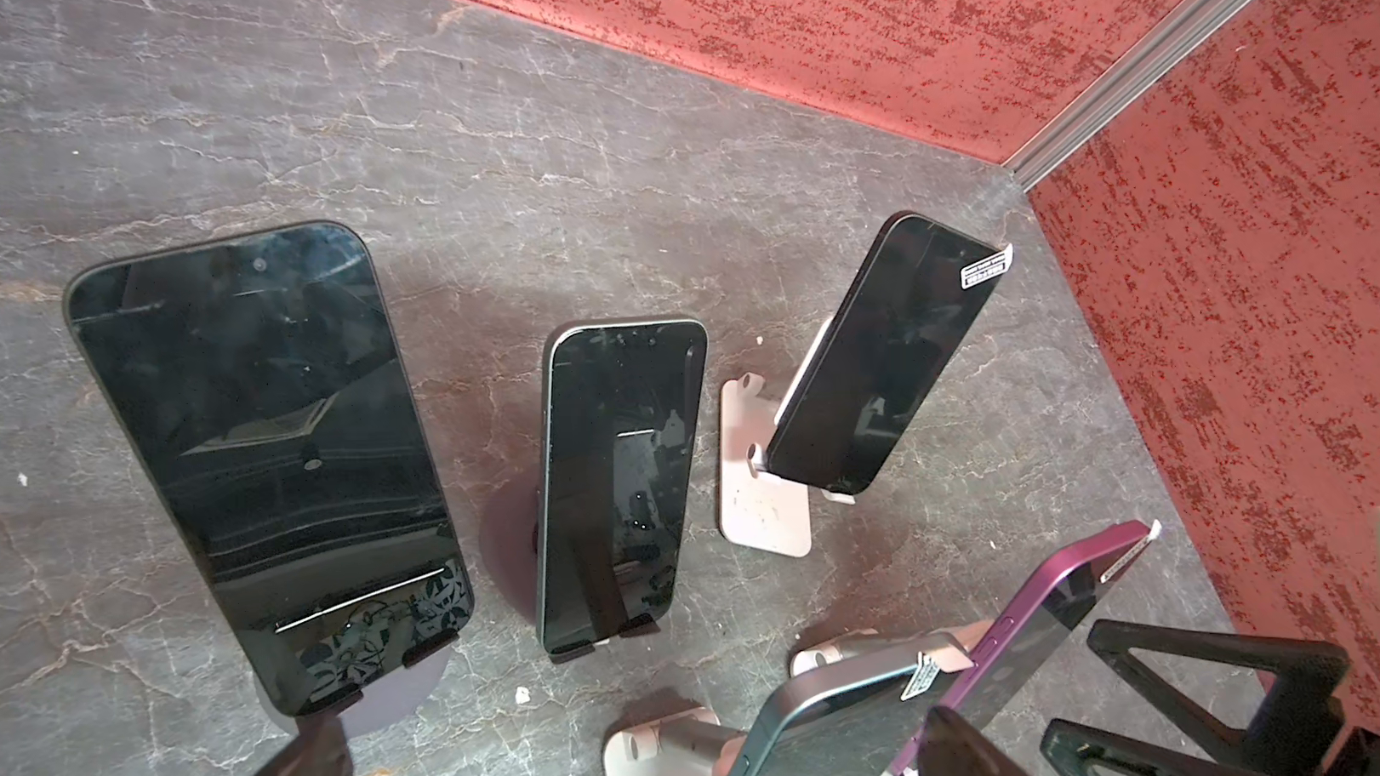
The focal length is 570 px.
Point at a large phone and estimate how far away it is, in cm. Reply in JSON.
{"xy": [235, 339], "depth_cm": 15.6}
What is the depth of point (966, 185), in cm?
66.2
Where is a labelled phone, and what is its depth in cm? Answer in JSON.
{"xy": [620, 368], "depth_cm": 22.1}
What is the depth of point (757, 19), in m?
0.55
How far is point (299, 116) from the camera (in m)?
0.37
